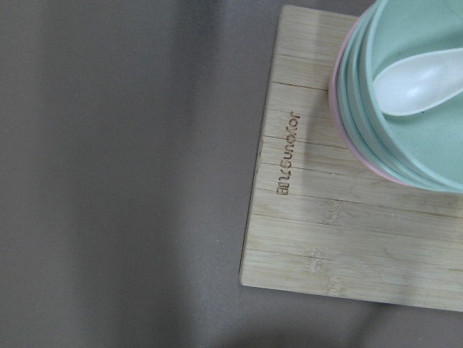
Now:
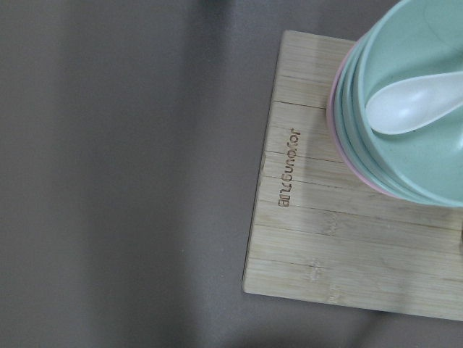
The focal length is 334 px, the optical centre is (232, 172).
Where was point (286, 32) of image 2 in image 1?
[284, 7]
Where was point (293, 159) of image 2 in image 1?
[292, 144]
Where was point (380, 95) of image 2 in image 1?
[387, 73]
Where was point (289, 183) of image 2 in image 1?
[288, 170]
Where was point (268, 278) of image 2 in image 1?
[266, 270]
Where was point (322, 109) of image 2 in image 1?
[323, 90]
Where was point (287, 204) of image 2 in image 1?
[286, 192]
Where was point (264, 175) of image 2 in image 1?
[262, 161]
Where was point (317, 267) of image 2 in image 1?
[317, 258]
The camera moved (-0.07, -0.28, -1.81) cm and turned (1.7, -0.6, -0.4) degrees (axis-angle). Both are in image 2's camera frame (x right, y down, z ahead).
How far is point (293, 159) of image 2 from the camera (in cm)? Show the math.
In image 1: (292, 144)
Lens distortion: small
With the camera's turn undone = (292, 144) rotated by (-1.7, 0.6, 0.4) degrees = (296, 154)
Shift in y = 154 - 159 = -5 px, too small to triangulate
Depth by eye: about 30.0 cm
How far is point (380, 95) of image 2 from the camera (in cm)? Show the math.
In image 1: (387, 73)
Lens distortion: small
With the camera's turn undone = (387, 73) rotated by (-1.7, 0.6, 0.4) degrees = (391, 84)
Shift in x = 391 - 380 = 11 px
Pixels from centre = 391 - 232 = 159 px
Depth = (focal length * move right - pixels from centre * move ahead) / shift = (334 * (-0.07) - 159 * (-1.81)) / 11 = (-23.38 - (-287.79)) / 11 = 264.41 / 11 = 24.0 cm
